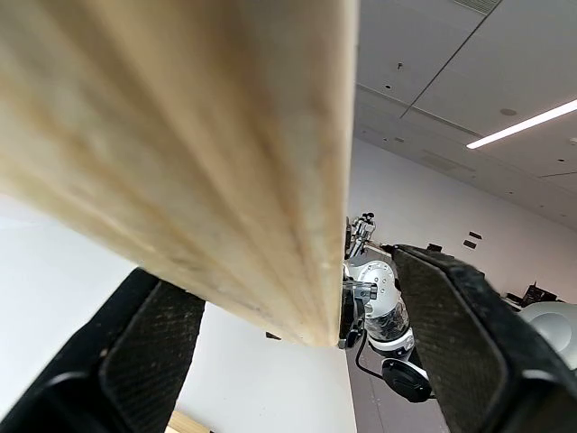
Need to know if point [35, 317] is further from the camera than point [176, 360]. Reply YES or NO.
YES.

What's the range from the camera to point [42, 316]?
0.39 m.

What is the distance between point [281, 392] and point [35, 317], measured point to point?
0.38 m.

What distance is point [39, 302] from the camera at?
0.41 m.

